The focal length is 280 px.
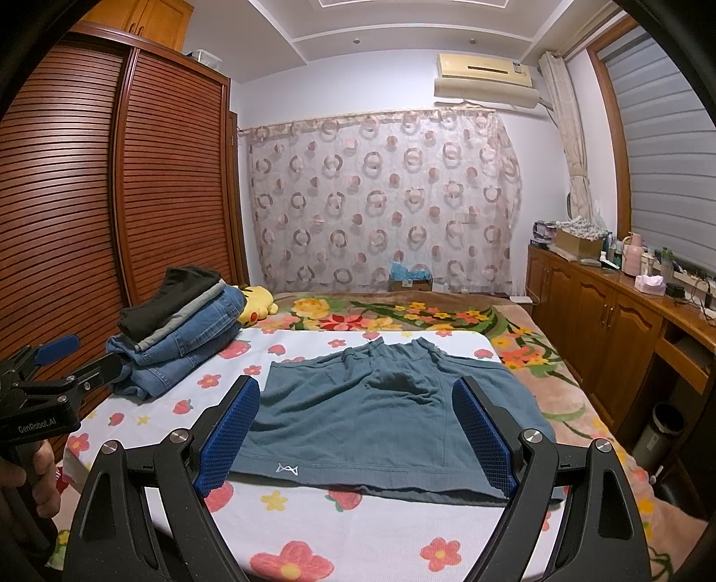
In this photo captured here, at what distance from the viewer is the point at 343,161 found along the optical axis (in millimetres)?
2051

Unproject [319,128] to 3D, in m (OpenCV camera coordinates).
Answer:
(-0.325, -1.439, 2.009)

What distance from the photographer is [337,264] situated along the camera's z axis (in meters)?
2.278

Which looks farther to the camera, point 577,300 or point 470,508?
point 577,300

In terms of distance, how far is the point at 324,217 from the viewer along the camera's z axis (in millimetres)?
2195

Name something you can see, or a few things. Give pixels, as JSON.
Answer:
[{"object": "bin", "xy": [662, 430]}, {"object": "yellow plush toy", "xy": [257, 305]}]

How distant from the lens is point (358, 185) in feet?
6.824

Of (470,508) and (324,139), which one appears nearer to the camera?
(470,508)

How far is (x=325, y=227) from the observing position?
87.23 inches

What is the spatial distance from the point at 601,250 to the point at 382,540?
1888mm

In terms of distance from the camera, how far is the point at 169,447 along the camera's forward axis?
0.063 meters

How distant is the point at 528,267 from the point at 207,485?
7.723 ft

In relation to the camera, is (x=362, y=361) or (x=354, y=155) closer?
(x=362, y=361)

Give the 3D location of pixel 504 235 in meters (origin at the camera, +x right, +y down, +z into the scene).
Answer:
(1.121, -0.524, 1.957)

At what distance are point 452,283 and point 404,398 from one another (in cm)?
192.2

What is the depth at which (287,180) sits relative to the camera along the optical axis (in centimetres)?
216.6

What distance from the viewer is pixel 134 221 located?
837 millimetres

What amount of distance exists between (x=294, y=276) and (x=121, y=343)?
6.654 ft
